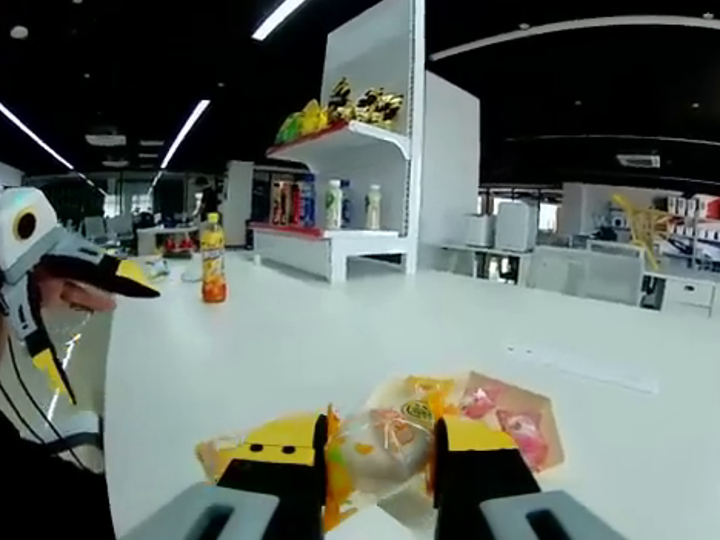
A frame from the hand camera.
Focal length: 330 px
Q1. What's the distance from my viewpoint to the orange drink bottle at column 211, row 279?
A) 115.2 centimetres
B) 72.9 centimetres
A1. B) 72.9 centimetres

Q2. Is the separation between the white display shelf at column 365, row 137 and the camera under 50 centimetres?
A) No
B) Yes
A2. A) No

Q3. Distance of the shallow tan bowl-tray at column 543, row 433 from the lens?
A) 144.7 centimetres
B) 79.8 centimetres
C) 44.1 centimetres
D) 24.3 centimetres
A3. D) 24.3 centimetres

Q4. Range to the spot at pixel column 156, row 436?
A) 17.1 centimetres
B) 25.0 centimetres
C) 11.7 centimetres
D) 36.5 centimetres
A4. B) 25.0 centimetres

